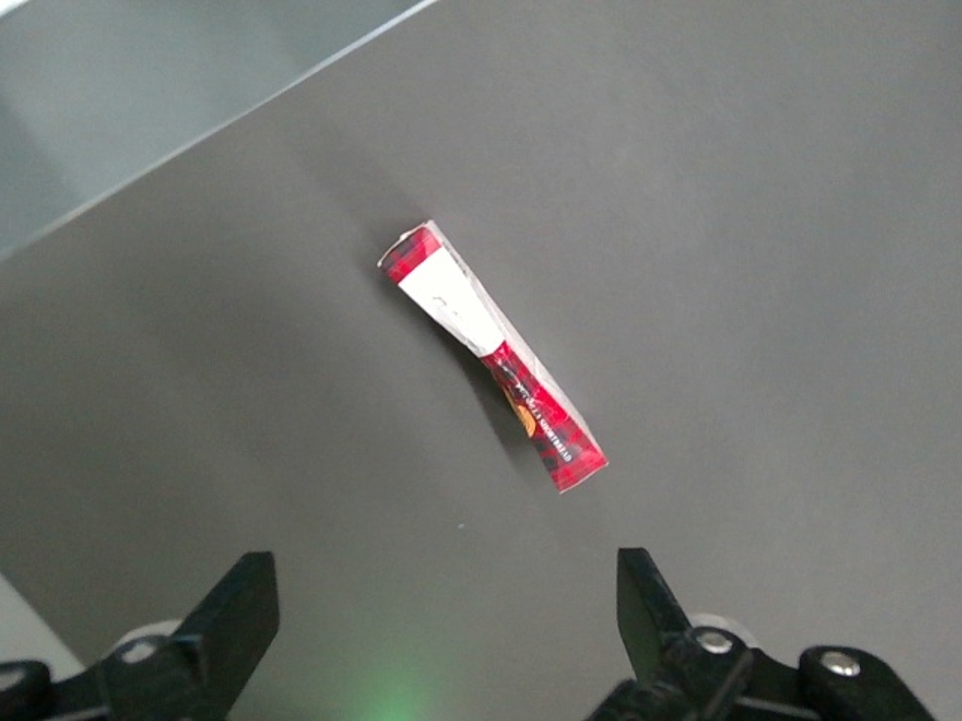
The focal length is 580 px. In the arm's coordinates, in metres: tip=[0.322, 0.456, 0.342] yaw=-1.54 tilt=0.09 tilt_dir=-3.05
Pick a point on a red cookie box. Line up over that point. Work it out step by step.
Red cookie box: at (492, 356)
Spot straight below the gripper: (466, 328)
Error right in the picture ~ 0.019 m
Error up in the picture ~ 0.000 m
Picture right, in the arm's axes = (cos(yaw), sin(yaw)) = (cos(-1.54), sin(-1.54)) = (0.031, -1.000)
Picture up, in the arm's axes = (-sin(yaw), cos(yaw)) = (1.000, 0.031)
Move = error right * picture right + error up * picture up = 0.019 * (0.031, -1.000) + 0.000 * (1.000, 0.031) = (0.001, -0.019) m
Goal = tip + move = (0.322, 0.456) + (0.001, -0.019) = (0.323, 0.437) m
Distance to move = sqrt(0.001**2 + (-0.019)**2) = 0.019 m
Lined up already (within 0.02 m)? 0.019 < 0.02, so yes
